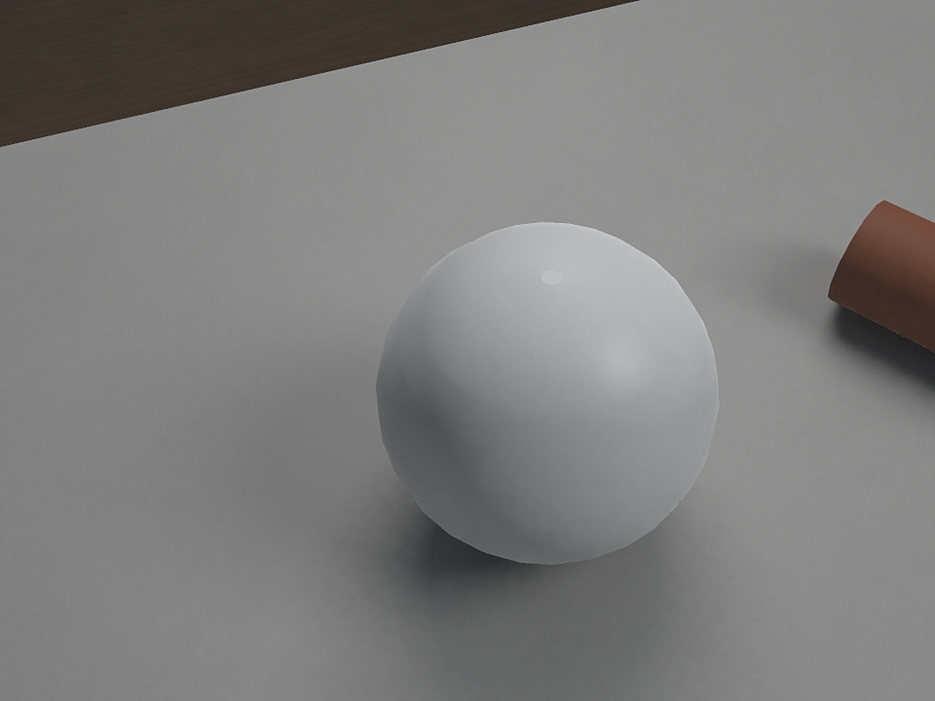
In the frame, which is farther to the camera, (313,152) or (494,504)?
(313,152)

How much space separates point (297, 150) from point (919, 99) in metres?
0.170

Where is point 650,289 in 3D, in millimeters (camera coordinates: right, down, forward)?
(30, -10, 184)

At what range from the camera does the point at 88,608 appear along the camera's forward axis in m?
0.213

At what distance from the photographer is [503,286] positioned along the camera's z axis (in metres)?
0.180

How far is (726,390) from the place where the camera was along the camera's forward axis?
242mm

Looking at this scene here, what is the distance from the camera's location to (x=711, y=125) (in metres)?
0.298

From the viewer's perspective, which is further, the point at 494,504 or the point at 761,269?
the point at 761,269

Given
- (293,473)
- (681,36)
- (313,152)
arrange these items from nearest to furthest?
(293,473) → (313,152) → (681,36)

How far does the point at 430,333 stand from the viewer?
18.3cm

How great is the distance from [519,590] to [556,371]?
2.32 inches

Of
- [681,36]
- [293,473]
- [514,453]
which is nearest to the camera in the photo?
[514,453]

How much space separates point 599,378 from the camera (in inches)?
6.85

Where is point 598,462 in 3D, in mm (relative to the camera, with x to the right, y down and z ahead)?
(21, 18, 175)

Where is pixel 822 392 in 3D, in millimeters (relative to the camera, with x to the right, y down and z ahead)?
(77, 9, 241)

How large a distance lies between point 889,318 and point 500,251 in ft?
0.331

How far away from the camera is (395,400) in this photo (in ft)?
0.618

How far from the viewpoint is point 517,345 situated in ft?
0.574

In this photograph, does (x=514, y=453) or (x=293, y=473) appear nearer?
(x=514, y=453)

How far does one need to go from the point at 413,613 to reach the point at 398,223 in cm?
10.6

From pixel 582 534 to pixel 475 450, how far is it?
2.4cm

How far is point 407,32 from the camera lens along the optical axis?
4.777 feet

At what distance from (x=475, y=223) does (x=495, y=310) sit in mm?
102
